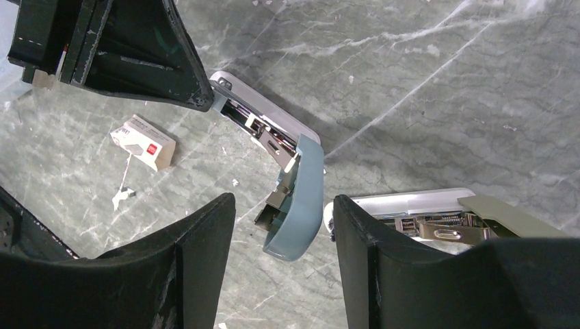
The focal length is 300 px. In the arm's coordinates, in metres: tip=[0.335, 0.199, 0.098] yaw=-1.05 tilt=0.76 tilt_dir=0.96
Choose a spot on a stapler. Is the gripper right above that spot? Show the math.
Stapler: pixel (450, 215)
Going straight down, the gripper lands at: (331, 166)
Gap right in the picture ~ 0.082 m
Gap up in the picture ~ -0.017 m
Picture right, in the arm's axes = (cos(yaw), sin(yaw)) = (cos(-1.05), sin(-1.05)) = (0.498, -0.867)
Picture up, in the arm's axes = (-sin(yaw), cos(yaw)) = (0.867, 0.498)
Move = gap right * picture right + gap up * picture up = 0.082 * (0.498, -0.867) + (-0.017) * (0.867, 0.498) = (0.026, -0.080) m
Goal = tip + move = (0.335, 0.199) + (0.026, -0.080) = (0.361, 0.119) m
Length of the move = sqrt(0.026**2 + (-0.080)**2) = 0.084 m
Lined up (within 0.02 m)? 0.084 >= 0.02, so no
